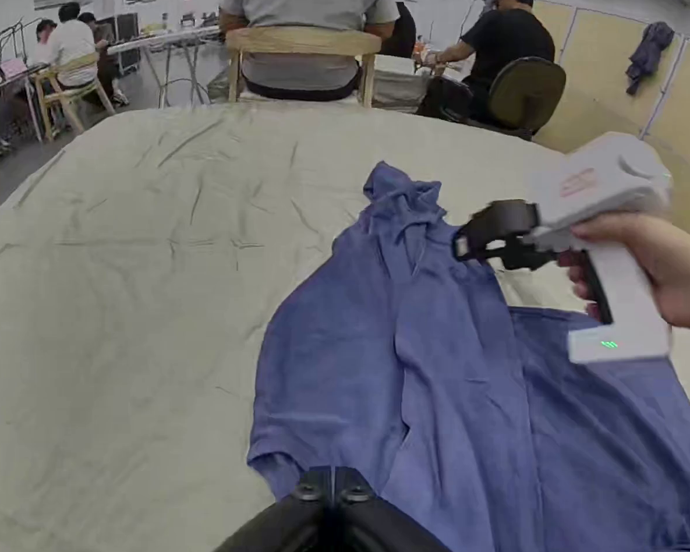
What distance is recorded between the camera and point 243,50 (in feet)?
3.04

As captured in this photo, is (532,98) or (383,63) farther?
(383,63)

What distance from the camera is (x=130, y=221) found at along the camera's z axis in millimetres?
398

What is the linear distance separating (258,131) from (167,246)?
0.41 meters

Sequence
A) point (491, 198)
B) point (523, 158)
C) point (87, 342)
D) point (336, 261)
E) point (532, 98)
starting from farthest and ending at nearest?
point (532, 98), point (523, 158), point (491, 198), point (336, 261), point (87, 342)

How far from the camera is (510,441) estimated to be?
0.23m

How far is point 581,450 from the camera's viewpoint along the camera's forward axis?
225 mm

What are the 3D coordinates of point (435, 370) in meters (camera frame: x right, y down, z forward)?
(0.079, 0.080, 0.272)

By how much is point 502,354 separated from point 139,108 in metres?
3.56

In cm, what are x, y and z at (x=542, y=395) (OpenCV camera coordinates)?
(19.4, 11.0, 27.1)

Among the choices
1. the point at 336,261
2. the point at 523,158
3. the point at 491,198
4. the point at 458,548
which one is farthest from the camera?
the point at 523,158

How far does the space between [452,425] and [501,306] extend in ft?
0.52

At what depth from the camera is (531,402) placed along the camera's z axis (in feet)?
0.87

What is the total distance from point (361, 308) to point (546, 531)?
26.2 cm

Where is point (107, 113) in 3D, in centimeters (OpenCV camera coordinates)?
(-226.4, -168.6, 246.6)

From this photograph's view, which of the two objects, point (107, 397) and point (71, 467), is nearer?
point (71, 467)

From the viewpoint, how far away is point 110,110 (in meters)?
2.45

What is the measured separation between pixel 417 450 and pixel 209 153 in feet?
1.95

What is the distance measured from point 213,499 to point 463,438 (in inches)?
7.60

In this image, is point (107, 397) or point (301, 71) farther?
point (301, 71)

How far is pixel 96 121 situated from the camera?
2285 millimetres

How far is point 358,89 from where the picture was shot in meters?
1.19

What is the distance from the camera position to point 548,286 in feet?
1.30
